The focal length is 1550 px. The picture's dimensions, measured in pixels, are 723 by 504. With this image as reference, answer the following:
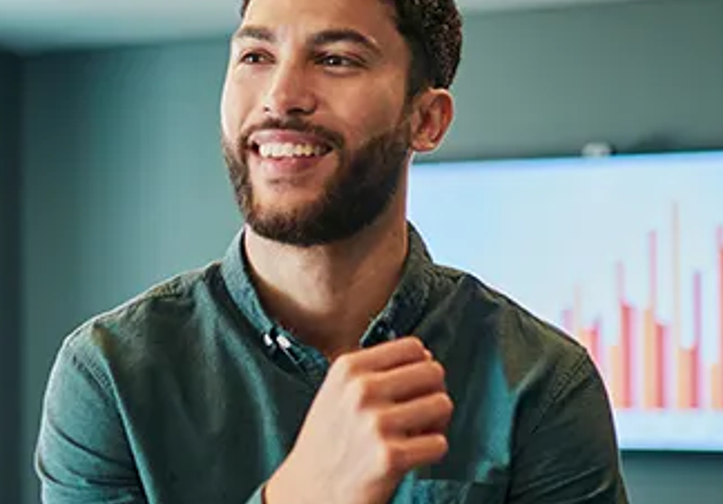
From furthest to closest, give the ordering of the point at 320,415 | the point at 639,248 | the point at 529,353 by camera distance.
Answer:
the point at 639,248 → the point at 529,353 → the point at 320,415

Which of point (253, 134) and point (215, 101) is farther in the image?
point (215, 101)

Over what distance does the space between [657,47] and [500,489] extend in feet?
13.7

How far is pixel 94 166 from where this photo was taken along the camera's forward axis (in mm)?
6221

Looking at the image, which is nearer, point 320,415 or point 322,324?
point 320,415

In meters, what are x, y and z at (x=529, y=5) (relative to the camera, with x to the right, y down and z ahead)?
(0.59, -0.86, 5.48)

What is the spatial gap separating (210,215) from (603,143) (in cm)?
158

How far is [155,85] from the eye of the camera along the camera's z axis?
613 centimetres

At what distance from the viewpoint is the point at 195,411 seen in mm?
1354

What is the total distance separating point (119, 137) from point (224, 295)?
485cm

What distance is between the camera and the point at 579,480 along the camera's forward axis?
4.39 ft

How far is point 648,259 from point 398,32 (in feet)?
12.7

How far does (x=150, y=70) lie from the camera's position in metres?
6.15

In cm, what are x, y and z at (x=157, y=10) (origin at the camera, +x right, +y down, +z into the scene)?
(-73, -86, 563)

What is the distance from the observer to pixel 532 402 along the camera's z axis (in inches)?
53.1

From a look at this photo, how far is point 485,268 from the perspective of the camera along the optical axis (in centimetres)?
540

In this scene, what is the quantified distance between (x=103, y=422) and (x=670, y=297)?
4.01 m

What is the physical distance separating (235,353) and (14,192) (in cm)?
511

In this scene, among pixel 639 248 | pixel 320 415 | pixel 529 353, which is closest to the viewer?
pixel 320 415

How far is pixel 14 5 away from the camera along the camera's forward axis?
18.1ft

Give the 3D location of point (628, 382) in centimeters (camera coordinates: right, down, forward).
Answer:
(90, 44, 518)

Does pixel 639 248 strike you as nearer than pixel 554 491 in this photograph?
No

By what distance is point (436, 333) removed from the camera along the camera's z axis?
1410 mm
